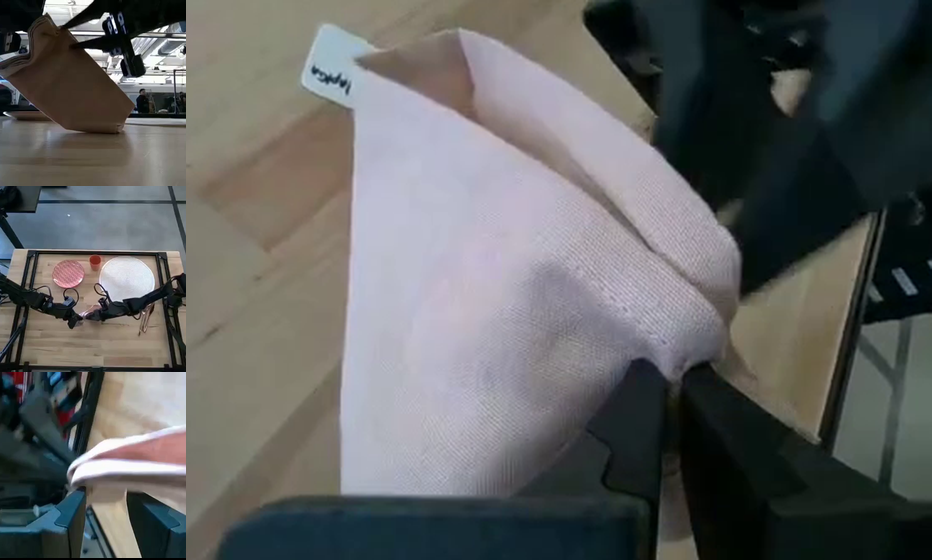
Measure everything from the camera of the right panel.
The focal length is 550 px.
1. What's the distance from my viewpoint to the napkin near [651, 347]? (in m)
About 0.098 meters
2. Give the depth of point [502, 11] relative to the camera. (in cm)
About 30.0 centimeters
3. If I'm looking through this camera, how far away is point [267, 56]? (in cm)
About 22.7 centimeters
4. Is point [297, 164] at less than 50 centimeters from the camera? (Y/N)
Y
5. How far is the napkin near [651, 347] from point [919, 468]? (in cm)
About 243.2 centimeters
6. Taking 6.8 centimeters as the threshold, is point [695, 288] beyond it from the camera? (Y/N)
Y
